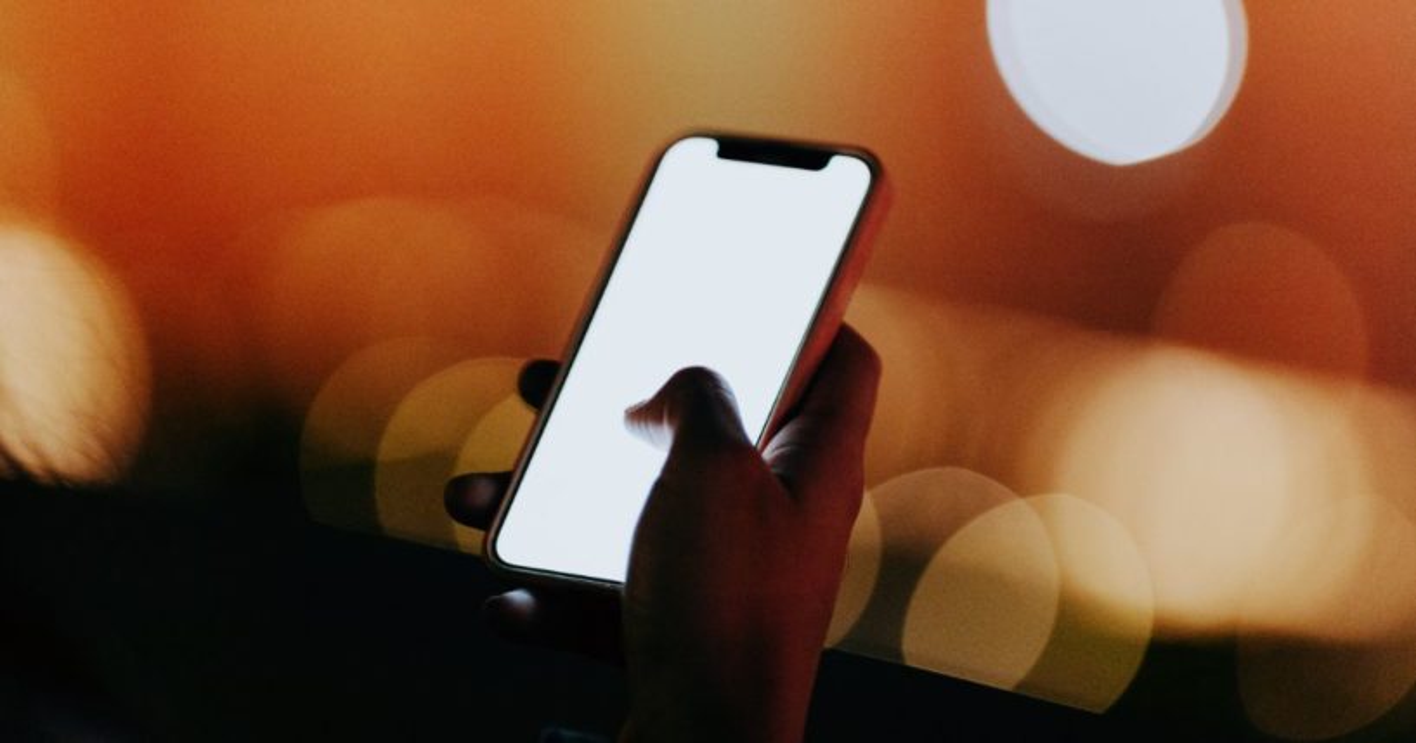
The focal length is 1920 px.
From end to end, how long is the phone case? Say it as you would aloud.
sixteen centimetres
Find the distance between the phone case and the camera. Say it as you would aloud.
fifty-five centimetres
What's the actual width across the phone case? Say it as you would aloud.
seven centimetres
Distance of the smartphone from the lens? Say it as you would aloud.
fifty-nine centimetres
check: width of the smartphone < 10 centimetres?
yes
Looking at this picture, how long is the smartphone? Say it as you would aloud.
sixteen centimetres
